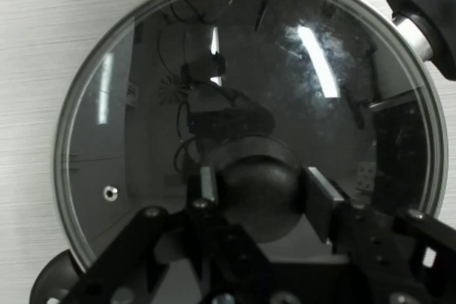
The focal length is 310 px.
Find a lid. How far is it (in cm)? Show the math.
Location: (294, 72)
Edges: (56, 142), (432, 85)
Apparent span = √((432 - 56)² + (142 - 85)²) = 380 px
Real span ≈ 24.2 cm
Depth = focal length × real span / apparent span = 310 × 24.2 / 380 = 19.7 cm
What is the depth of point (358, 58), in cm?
19.9
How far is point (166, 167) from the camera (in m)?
0.212
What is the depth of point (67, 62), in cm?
30.8
